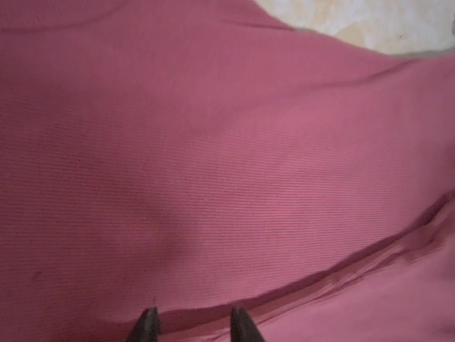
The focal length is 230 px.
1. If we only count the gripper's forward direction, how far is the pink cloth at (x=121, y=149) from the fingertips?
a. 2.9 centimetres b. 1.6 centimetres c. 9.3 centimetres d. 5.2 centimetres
d
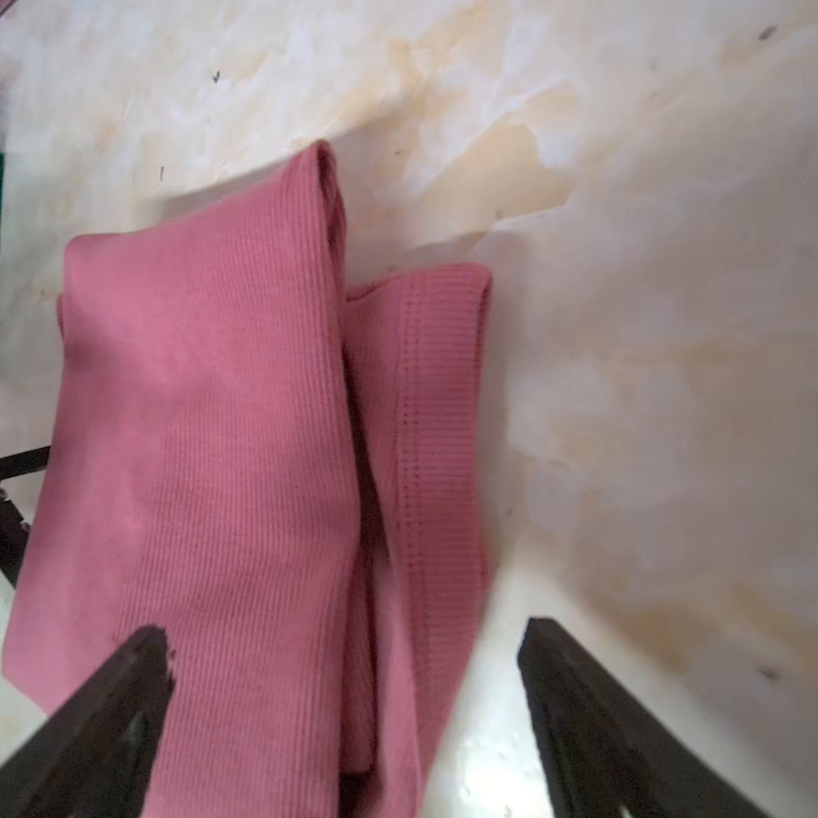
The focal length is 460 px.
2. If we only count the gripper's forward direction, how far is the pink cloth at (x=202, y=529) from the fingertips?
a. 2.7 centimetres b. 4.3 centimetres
b
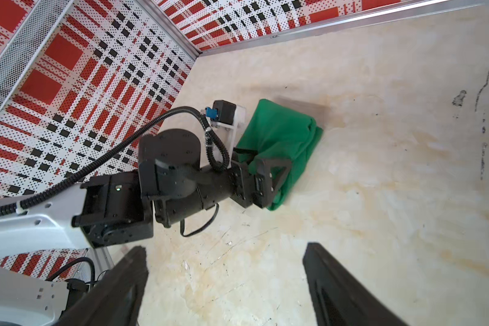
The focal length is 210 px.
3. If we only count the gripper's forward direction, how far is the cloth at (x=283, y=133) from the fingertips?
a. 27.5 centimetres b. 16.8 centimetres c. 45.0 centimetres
a
